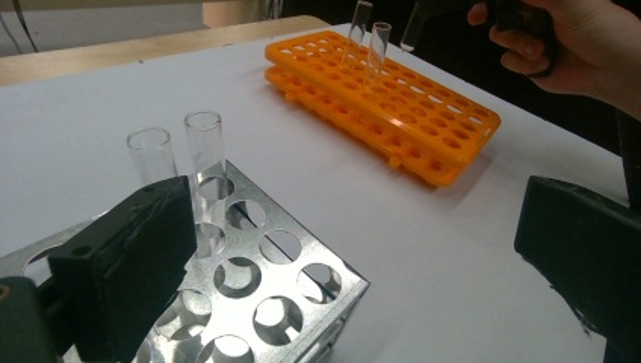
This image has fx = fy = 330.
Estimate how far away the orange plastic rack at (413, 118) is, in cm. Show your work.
True size ≈ 24.0 cm
Edge pixels: (266, 49), (476, 156)
Apparent size = √((476 − 266)² + (156 − 49)²) = 236 px
Distance from the camera = focal length × true size / apparent size = 330 × 24.0 / 236 = 33.6 cm
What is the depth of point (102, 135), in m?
0.281
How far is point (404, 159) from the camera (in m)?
0.306
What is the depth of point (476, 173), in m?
0.348
